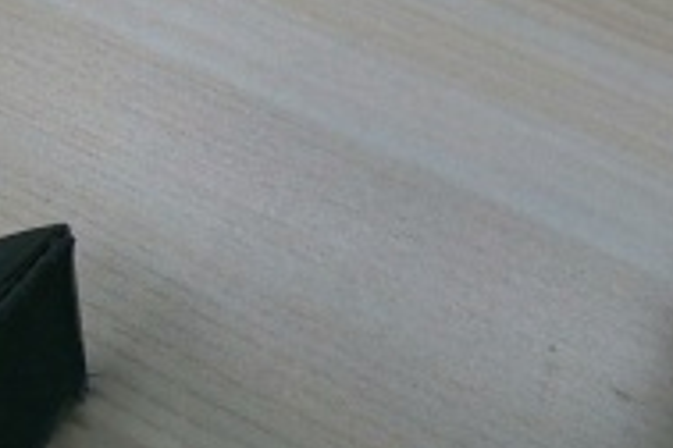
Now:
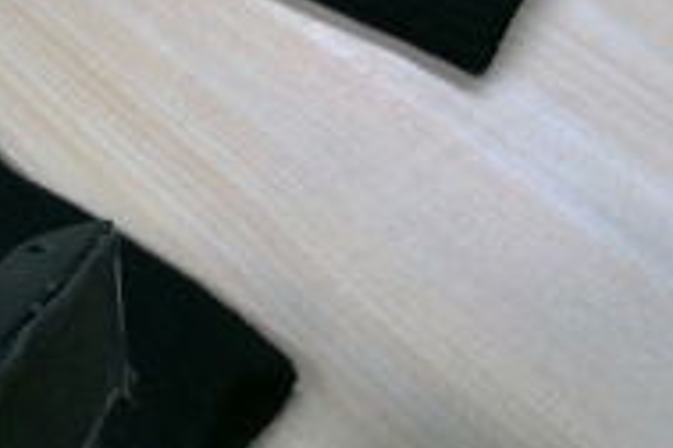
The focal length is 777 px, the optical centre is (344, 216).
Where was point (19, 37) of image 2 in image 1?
out of view
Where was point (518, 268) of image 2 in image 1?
out of view
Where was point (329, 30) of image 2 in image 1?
out of view
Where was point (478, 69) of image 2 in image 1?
out of view
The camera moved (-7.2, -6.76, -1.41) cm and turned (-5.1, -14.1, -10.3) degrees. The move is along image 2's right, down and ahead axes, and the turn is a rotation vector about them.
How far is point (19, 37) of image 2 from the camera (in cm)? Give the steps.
Same point in image 1: out of view, so can't triangulate
Depth ≈ 19.7 cm
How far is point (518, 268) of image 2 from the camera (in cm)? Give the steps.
Same point in image 1: out of view, so can't triangulate
Depth ≈ 15.5 cm
